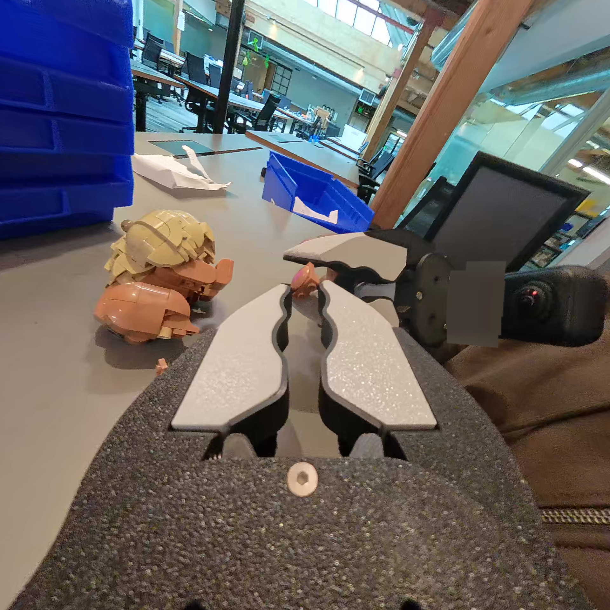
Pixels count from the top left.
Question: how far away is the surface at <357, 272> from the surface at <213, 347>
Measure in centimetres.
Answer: 12.3cm

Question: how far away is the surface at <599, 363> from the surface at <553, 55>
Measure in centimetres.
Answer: 453.6cm

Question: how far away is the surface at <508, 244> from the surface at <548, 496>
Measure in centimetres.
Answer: 69.5cm

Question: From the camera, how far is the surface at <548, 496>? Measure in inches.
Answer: 5.5in

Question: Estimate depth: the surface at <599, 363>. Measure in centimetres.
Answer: 17.6cm

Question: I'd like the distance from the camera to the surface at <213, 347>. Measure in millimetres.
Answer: 87mm

